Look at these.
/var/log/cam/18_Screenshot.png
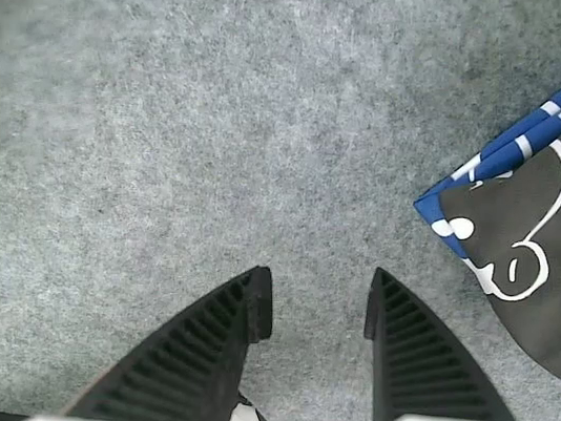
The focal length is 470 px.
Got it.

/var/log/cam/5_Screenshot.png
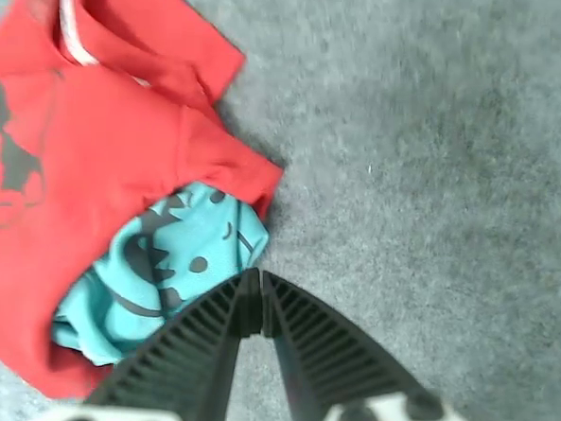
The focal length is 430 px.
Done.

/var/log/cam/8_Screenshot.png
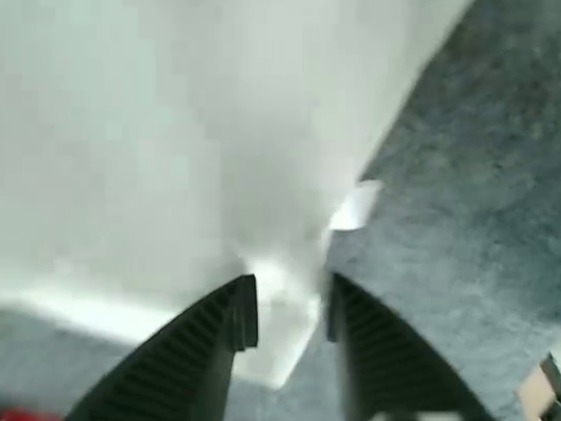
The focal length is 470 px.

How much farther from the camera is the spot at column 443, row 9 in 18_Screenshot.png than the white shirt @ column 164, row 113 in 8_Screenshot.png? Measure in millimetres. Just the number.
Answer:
81
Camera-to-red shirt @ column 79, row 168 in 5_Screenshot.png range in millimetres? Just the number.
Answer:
234
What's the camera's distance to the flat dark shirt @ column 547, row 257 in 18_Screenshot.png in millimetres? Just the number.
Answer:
204
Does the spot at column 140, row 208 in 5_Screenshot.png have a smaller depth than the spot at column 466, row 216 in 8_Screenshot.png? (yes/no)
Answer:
no
